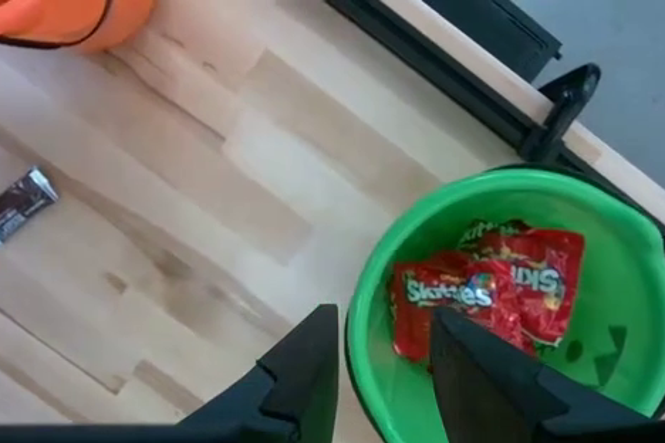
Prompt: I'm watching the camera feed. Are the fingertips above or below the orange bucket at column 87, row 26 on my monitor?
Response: In the picture, the fingertips are below the orange bucket at column 87, row 26.

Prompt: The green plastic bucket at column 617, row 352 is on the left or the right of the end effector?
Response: Easy: right.

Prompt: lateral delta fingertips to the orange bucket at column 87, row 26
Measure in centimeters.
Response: Roughly 16.8cm to the left for the orange bucket at column 87, row 26.

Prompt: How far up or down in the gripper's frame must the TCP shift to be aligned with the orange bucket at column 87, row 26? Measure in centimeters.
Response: The up/down offset of the orange bucket at column 87, row 26 from the tool axis, in the gripper frame, is 8.6cm up.

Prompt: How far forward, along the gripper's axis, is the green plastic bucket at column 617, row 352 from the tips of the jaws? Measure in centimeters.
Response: Estimated 13.4cm.

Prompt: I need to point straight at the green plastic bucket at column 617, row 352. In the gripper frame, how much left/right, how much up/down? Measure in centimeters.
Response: To line the gripper up with the green plastic bucket at column 617, row 352 in its own frame, it should move 14.4cm to the right and 9.3cm down.

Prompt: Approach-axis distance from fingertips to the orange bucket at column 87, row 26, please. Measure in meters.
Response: Roughly 0.206m.

